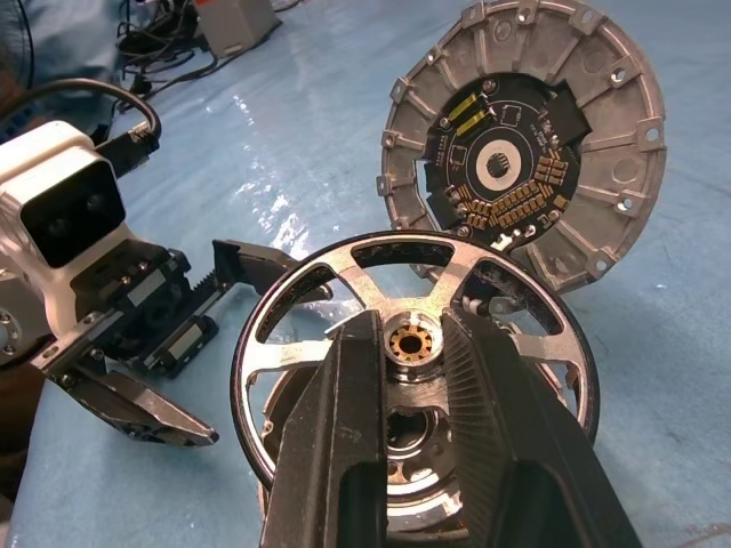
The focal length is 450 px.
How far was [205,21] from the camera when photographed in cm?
71.2

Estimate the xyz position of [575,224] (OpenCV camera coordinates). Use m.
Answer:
(0.060, -0.015, 0.126)

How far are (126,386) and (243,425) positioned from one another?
0.104 m

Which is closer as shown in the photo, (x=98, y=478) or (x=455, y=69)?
(x=455, y=69)

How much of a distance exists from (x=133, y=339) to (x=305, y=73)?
445 millimetres

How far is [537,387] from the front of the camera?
0.228 ft

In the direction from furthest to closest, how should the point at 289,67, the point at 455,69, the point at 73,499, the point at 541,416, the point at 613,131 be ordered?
1. the point at 289,67
2. the point at 73,499
3. the point at 455,69
4. the point at 613,131
5. the point at 541,416

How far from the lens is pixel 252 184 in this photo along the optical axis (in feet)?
1.256

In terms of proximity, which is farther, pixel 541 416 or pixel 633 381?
pixel 633 381

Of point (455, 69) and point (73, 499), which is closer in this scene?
point (455, 69)

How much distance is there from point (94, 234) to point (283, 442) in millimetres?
174

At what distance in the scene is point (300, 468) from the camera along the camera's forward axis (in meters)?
0.061

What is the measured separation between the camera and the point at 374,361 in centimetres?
7.7

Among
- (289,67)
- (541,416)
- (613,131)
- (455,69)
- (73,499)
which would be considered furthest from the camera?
(289,67)

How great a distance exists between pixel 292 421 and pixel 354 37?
0.629 metres

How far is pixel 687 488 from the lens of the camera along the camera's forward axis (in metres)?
0.130

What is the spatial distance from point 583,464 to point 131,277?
19.3 cm

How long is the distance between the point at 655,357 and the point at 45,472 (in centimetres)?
26.7

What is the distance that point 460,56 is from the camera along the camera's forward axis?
0.141 meters

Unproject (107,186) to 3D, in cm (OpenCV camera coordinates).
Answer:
(-10.8, -3.8, 19.2)

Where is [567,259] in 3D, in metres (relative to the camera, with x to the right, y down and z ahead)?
(0.059, -0.005, 0.128)

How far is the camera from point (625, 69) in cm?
11.0

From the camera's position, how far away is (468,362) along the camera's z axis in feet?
0.258
